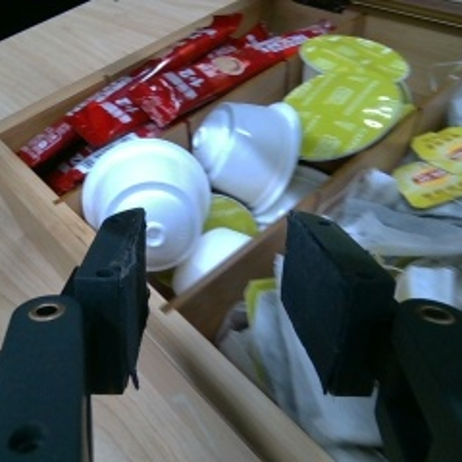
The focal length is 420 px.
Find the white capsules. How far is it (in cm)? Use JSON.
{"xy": [153, 197], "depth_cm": 14.9}
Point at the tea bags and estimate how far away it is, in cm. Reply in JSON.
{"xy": [447, 206], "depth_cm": 16.1}
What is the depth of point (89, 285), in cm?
7.3
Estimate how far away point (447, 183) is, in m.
0.169
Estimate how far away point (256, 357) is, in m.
0.121
